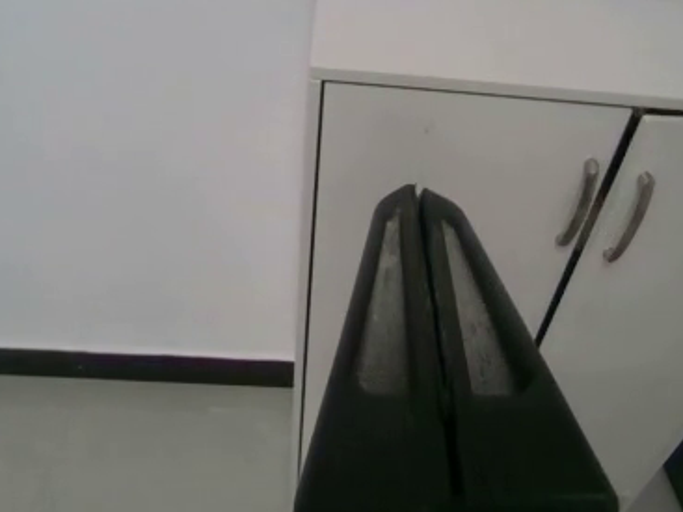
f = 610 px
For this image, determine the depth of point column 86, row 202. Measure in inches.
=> 38.5 in
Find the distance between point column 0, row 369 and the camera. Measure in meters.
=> 1.226 m
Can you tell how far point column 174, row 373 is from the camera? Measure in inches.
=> 48.8 in
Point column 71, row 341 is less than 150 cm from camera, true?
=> yes
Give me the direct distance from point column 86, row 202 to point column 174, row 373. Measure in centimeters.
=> 42.0 cm
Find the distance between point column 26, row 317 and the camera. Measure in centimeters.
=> 115.3 cm
